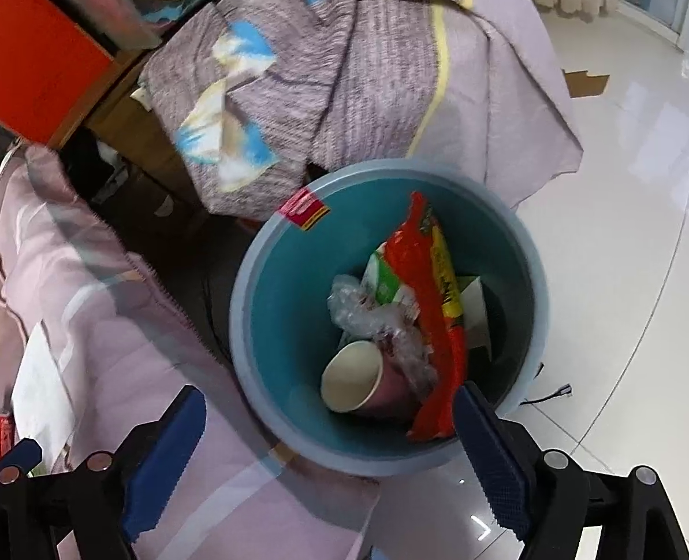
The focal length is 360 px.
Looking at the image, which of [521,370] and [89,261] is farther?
[89,261]

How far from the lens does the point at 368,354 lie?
1.073ft

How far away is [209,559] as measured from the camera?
147mm

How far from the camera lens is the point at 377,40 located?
10.32 inches

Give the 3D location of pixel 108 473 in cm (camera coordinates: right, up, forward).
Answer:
(-5.4, -4.4, 5.9)

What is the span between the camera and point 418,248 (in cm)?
30.7

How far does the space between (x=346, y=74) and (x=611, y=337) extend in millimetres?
637

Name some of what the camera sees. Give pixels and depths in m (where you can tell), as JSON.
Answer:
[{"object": "white paper napkin", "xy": [37, 385], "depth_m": 0.244}, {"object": "green-white carton", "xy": [384, 275], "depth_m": 0.351}, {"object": "red snack wrapper", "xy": [442, 304]}, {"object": "blue-grey trash bin", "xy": [271, 293], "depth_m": 0.301}, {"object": "crumpled clear plastic bag", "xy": [381, 327]}, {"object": "paper cup", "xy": [355, 382], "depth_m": 0.323}]

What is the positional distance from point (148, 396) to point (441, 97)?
0.334 m

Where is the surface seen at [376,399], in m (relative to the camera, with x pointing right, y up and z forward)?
(0.029, -0.105, 0.300)

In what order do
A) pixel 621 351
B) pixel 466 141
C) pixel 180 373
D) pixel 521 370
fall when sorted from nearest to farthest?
pixel 521 370 < pixel 180 373 < pixel 466 141 < pixel 621 351

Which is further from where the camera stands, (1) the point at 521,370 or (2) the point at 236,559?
(1) the point at 521,370

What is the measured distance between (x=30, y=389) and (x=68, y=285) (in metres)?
0.141

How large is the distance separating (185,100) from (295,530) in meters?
0.386

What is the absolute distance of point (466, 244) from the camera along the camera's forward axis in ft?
1.007

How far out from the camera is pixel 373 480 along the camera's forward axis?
8.45 inches

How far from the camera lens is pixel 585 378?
0.526 meters

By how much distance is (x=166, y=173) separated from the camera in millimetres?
578
